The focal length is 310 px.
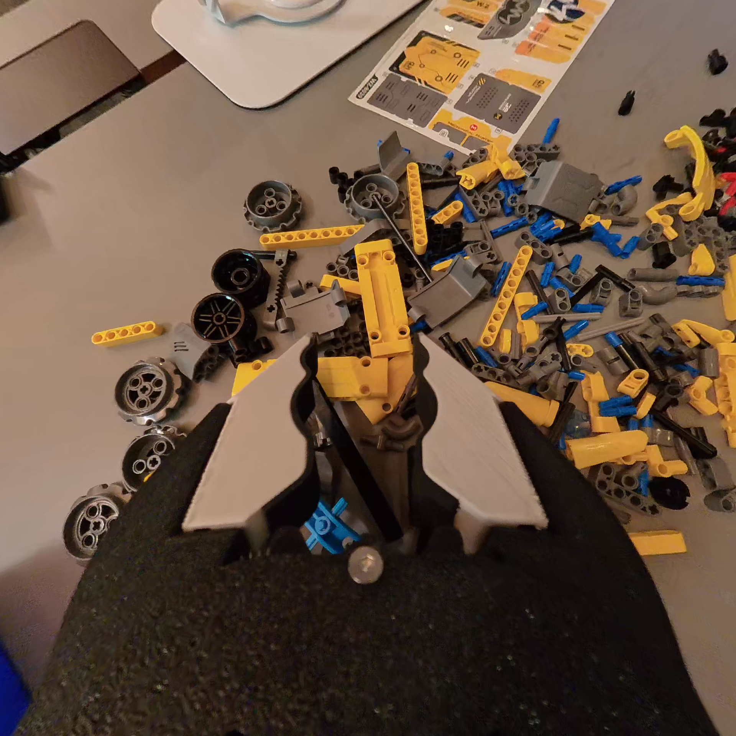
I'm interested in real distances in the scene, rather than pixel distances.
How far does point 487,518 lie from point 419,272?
15.7cm

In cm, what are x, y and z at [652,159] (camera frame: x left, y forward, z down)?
(-19.3, 20.9, -14.2)

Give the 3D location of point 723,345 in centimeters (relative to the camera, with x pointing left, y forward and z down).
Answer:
(-19.5, 16.9, -1.2)

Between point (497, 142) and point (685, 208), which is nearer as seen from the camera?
point (685, 208)

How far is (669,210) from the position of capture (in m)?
0.193

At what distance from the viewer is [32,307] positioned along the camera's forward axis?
0.207m

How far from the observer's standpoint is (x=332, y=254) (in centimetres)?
20.5

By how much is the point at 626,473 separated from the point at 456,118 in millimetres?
257

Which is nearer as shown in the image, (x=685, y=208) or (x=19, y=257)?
(x=685, y=208)

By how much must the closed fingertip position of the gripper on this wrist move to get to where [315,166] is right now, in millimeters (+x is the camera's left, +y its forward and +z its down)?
(38, 72, -132)

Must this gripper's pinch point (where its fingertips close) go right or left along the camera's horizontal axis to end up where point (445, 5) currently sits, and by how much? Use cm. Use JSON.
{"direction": "right", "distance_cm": 6.5}

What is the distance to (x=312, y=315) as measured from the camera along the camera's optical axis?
0.186 m

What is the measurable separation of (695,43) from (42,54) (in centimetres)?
53.2

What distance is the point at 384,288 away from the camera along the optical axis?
0.606 feet

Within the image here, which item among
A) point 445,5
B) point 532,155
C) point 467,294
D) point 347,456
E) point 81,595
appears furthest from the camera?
point 445,5

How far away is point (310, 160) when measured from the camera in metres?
0.226

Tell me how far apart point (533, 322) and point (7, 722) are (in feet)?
1.047

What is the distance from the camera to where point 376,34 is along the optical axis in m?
0.254

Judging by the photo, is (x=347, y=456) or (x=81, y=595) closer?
(x=81, y=595)

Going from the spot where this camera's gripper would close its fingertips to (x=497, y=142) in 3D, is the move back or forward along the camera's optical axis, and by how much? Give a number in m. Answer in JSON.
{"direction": "forward", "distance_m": 0.067}

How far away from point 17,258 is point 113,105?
15.3 centimetres

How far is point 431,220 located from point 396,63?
0.155 meters

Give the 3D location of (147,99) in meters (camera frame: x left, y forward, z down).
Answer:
(0.179, 0.250, -0.217)

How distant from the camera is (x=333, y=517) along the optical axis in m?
0.140

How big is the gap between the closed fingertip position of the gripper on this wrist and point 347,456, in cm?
6.1

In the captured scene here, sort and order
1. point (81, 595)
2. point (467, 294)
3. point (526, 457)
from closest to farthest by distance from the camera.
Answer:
point (81, 595) → point (526, 457) → point (467, 294)

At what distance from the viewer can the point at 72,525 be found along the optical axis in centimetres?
15.9
